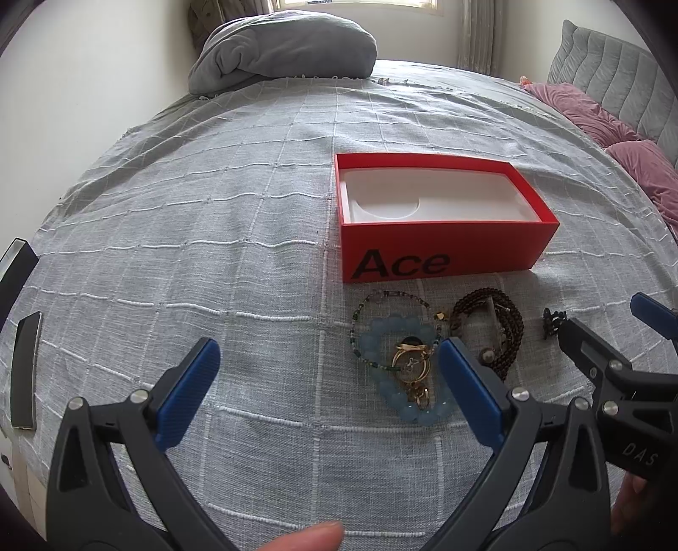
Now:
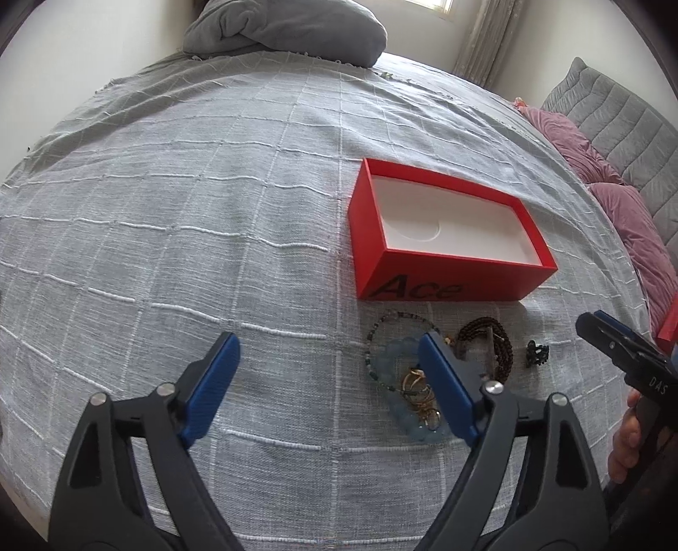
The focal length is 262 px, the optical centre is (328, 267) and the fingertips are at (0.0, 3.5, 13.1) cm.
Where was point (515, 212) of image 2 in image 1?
[509, 177]
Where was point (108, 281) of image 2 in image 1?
[133, 292]
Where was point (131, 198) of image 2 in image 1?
[152, 226]
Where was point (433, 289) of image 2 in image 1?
[415, 262]
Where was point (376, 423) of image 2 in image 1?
[363, 403]
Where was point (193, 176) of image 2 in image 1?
[202, 200]
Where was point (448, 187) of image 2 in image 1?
[429, 166]
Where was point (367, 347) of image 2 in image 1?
[352, 327]
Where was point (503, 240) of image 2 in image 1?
[496, 207]
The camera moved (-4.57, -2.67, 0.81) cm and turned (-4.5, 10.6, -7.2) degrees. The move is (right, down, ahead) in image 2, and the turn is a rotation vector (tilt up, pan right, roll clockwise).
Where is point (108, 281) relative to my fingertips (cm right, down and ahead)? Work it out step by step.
In image 1: (133, 292)
Lens distortion: large, but it mostly cancels out here
Corrected for the turn = (133, 292) rotated by (4.5, -10.6, 7.2) degrees = (44, 242)
Parallax in x = 44 - 108 = -64 px
Pixels from centre = 44 - 328 = -284 px
Depth = (focal length * move right - pixels from centre * move ahead) / parallax = (262 * (-4.57) - (-284) * 0.81) / (-64) = (-1197.34 - (-230.04)) / (-64) = -967.3 / (-64) = 15.1 cm
Right of the camera: about -17.3 cm
Down from the camera: about 1.1 cm
From the fingertips = (right, down, depth) - fingertips = (-17.3, 1.1, 15.1) - (0.0, 3.5, 13.1) = (-17.3, -2.4, 2.0) cm
Would closing now pinch that exact spot? no
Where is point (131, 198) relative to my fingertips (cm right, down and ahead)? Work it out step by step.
In image 1: (152, 226)
Lens distortion: too large to triangulate
Estimated depth: about 19.9 cm
Right of the camera: about -19.5 cm
Down from the camera: about -6.8 cm
From the fingertips = (right, down, depth) - fingertips = (-19.5, -6.8, 19.9) - (0.0, 3.5, 13.1) = (-19.5, -10.3, 6.8) cm
Would closing now pinch that exact spot? no
